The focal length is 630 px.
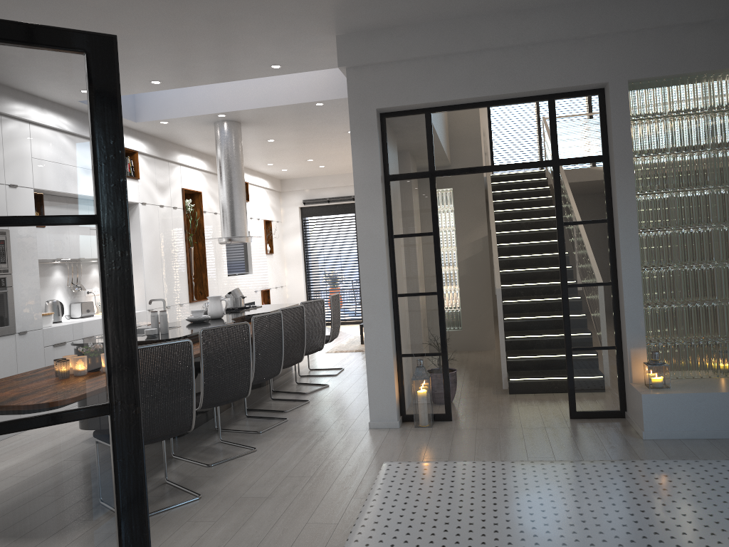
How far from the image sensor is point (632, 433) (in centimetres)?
474

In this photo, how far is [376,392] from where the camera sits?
17.6 ft

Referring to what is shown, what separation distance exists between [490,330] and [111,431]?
7907mm

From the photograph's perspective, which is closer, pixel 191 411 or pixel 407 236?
pixel 191 411

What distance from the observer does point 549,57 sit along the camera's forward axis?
16.6ft

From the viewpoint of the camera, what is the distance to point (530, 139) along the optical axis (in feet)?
17.3

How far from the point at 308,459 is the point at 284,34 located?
134 inches

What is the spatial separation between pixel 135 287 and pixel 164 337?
129 inches

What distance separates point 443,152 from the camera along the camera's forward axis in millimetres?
5423

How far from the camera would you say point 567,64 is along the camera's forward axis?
504cm

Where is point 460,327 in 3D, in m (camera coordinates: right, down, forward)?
(1.41, 1.04, 9.31)

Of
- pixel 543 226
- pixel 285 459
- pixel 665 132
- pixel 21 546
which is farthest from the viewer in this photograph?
pixel 543 226

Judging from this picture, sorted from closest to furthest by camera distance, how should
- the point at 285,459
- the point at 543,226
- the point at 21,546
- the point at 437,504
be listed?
the point at 21,546
the point at 437,504
the point at 285,459
the point at 543,226

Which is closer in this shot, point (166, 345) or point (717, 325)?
point (166, 345)

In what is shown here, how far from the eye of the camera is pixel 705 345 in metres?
4.96

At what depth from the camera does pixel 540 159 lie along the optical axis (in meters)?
5.27

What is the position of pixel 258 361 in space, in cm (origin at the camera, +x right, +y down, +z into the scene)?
(-93, 91, 550)

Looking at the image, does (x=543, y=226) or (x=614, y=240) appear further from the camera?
(x=543, y=226)

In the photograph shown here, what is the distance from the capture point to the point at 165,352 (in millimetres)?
3883

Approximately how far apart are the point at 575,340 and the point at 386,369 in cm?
159

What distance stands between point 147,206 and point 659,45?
21.4 feet

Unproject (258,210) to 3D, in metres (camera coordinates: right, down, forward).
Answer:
(-2.16, -0.94, 12.81)

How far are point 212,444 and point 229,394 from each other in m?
0.67
